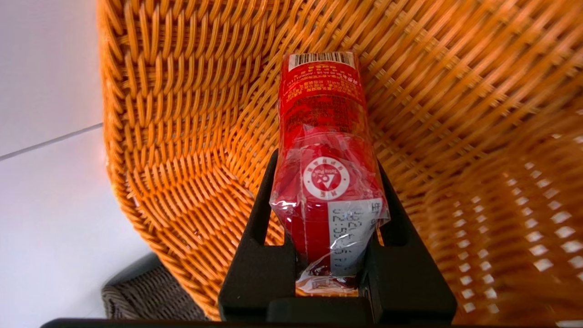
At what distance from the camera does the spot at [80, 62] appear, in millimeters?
It's about 147mm away.
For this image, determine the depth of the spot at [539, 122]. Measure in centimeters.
It's roughly 11.9cm from the lens.
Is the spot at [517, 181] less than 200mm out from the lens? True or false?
true
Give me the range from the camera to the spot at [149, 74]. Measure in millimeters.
About 159mm from the camera.
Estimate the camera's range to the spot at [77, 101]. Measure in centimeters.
Its depth is about 16.2cm.
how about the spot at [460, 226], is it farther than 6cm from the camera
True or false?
true
